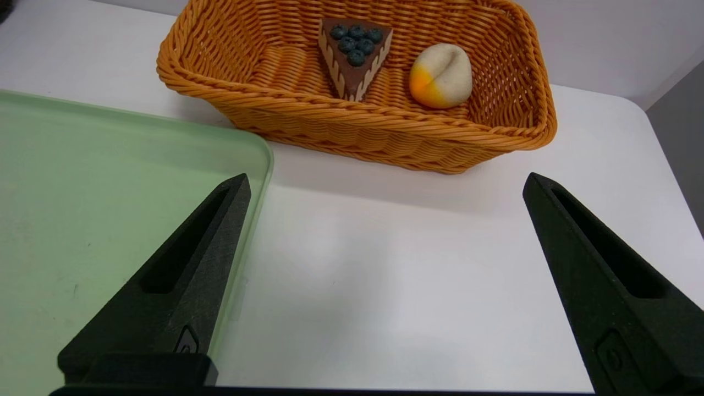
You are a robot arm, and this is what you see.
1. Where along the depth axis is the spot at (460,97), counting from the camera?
34.3cm
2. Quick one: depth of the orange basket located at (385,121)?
24.6cm
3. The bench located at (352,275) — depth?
27.4cm
